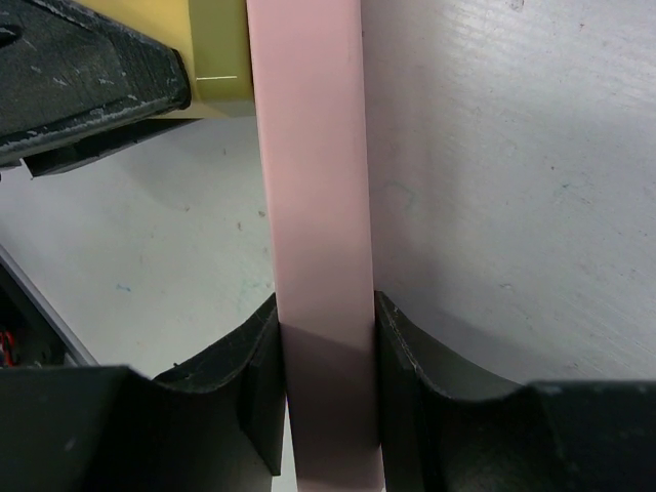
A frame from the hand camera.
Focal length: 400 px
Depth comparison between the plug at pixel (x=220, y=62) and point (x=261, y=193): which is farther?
point (x=261, y=193)
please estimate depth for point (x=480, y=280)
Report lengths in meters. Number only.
0.129
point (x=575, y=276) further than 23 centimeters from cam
no
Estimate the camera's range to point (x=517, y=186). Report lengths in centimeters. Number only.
11.7
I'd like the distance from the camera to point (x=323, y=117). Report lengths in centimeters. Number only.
10.1
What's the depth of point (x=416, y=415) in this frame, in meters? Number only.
0.070
